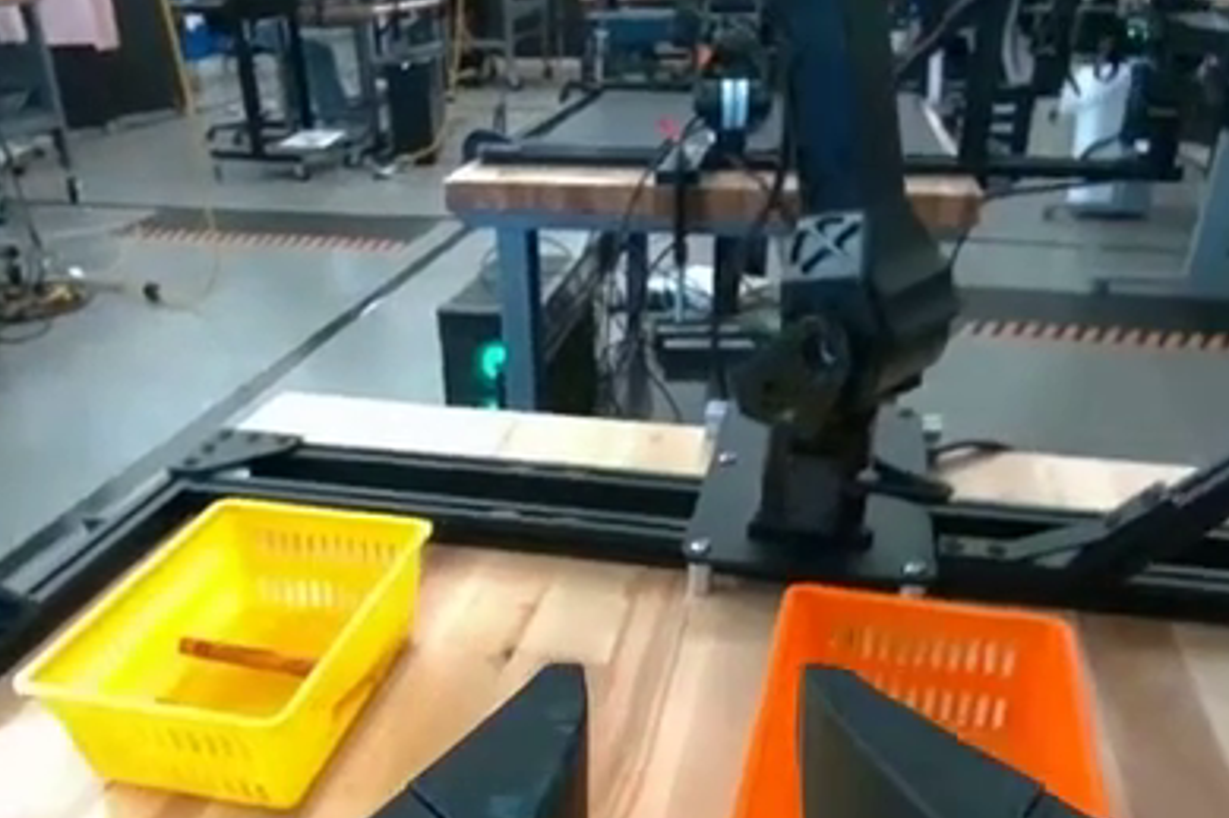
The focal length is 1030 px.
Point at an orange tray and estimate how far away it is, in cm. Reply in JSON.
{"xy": [977, 667], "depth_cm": 42.0}
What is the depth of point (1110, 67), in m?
1.654
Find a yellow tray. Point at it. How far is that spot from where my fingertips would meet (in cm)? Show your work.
Where the fingertips would meet: at (705, 718), depth ~ 11.0 cm
Yellow tray: at (206, 677), depth ~ 46.4 cm
Ahead = object depth - fingertip depth = 46.4 - 11.0 = 35.4 cm
Right of the fingertips ~ -19.3 cm
Down from the fingertips ~ 4.4 cm
Total distance = sqrt(ahead**2 + right**2 + down**2) = sqrt(35.4**2 + (-19.3)**2 + 4.4**2) = 40.6 cm
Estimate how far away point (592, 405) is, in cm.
233.6
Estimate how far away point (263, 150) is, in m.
5.501
